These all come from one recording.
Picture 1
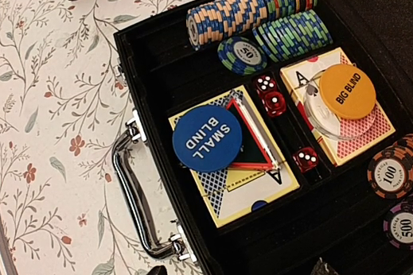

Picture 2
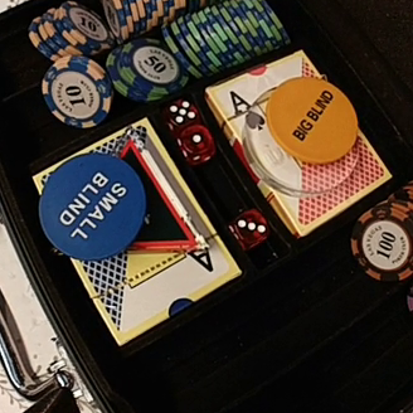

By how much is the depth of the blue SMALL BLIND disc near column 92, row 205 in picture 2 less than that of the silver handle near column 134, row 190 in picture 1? 0.029 meters
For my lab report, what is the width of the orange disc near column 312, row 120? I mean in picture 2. 0.049 meters
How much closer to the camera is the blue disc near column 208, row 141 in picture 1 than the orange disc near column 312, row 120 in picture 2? 0.028 meters
